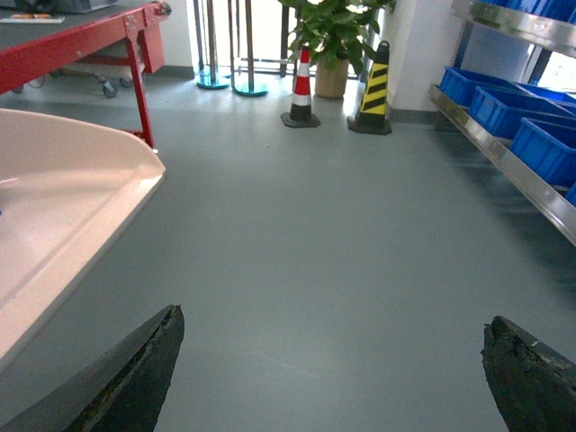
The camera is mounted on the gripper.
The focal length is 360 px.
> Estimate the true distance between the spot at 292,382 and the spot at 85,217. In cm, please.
104.9 centimetres.
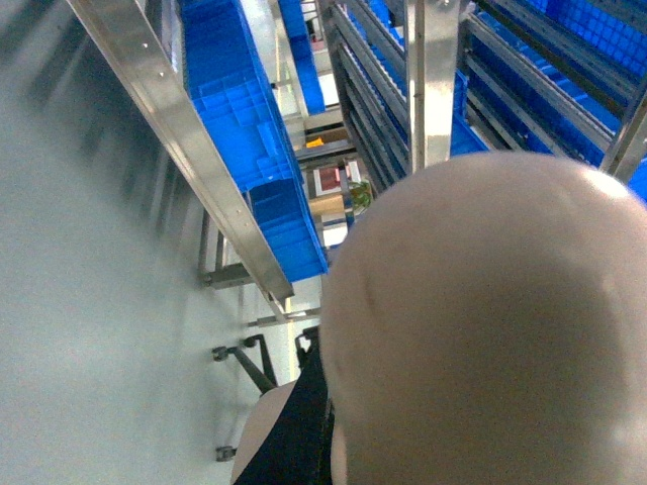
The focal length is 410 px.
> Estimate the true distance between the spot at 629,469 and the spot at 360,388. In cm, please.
3.6 centimetres.
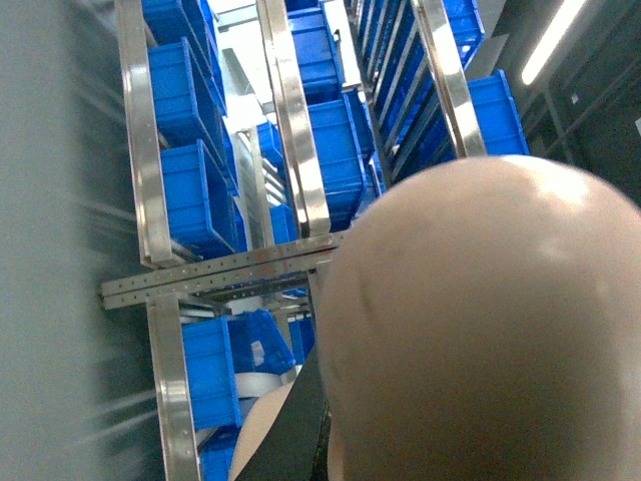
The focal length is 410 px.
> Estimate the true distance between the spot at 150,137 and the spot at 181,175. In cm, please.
17.6 centimetres.
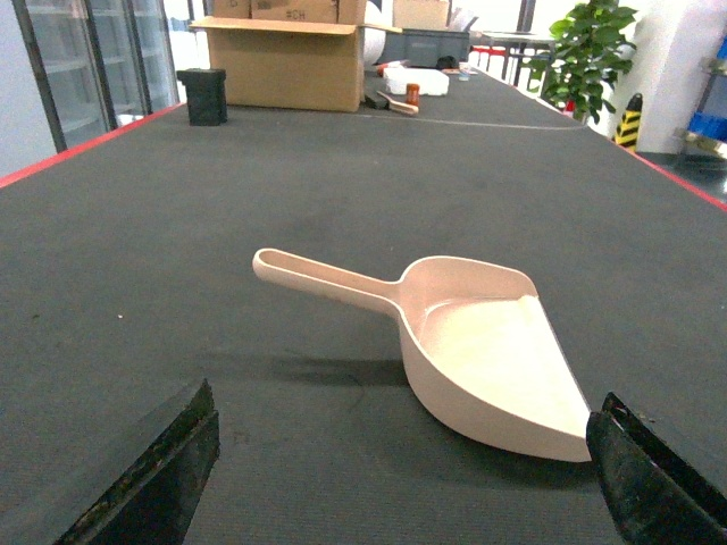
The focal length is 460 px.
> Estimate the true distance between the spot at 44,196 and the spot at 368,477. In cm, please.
76.9 centimetres.
